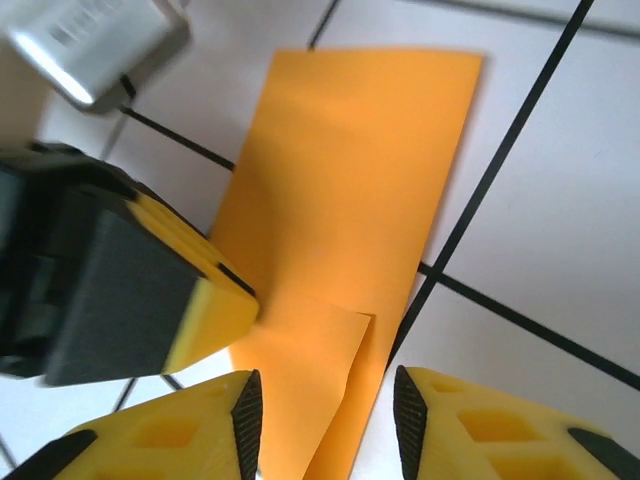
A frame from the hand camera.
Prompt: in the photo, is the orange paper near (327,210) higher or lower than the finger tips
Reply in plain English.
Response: The orange paper near (327,210) is higher in the photo.

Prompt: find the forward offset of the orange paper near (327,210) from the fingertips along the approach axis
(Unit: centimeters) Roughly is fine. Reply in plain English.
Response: 8 cm or so.

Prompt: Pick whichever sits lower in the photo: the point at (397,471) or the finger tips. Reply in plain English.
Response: In the photo, the point at (397,471) appears lower than the finger tips.

